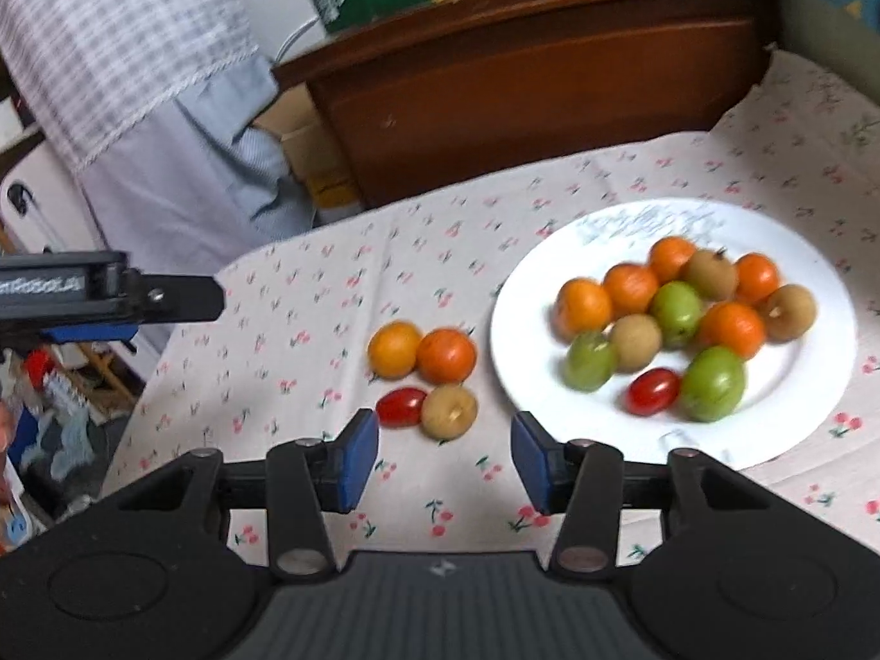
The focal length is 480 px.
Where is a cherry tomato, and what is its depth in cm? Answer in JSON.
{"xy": [402, 405], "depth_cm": 25.0}
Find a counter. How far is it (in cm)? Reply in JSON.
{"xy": [294, 288], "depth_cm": 40.3}
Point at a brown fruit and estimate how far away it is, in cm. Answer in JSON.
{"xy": [450, 411], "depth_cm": 22.8}
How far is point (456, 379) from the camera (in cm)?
25.7
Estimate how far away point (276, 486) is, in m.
0.08
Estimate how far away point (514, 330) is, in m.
0.26
